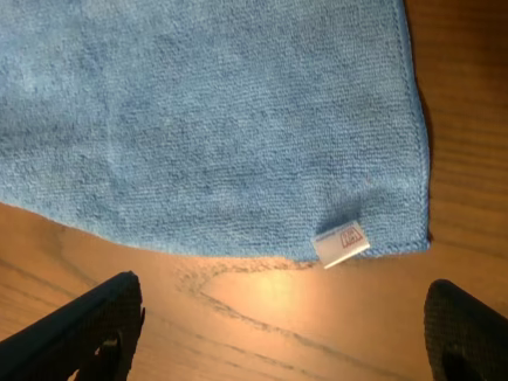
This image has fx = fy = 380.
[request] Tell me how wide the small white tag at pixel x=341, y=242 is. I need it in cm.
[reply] 1.4 cm
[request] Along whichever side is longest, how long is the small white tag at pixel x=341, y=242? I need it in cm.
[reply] 2.4 cm
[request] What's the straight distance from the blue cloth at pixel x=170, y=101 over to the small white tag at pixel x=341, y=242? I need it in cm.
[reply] 10.7 cm
